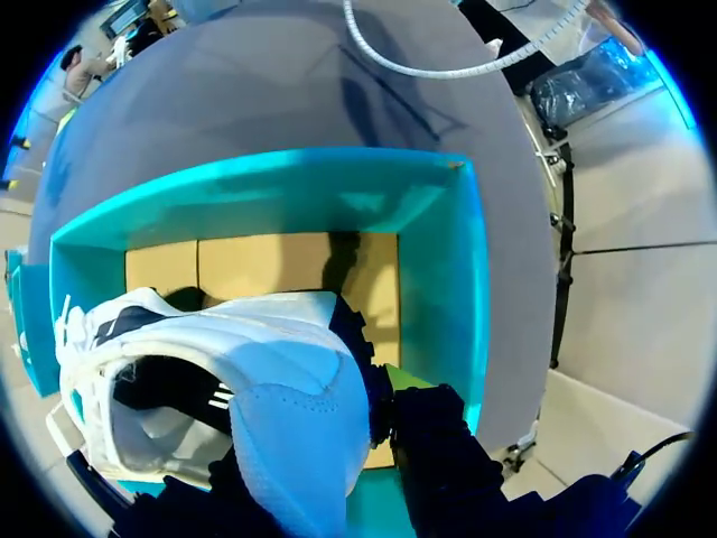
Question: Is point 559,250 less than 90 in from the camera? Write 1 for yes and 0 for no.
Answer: 1

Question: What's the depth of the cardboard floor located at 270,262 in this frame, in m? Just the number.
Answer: 0.222

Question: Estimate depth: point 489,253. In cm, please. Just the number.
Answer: 23.9

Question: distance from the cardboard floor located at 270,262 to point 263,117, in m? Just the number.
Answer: 0.182

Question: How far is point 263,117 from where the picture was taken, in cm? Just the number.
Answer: 22.5

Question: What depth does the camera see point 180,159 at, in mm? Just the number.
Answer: 218

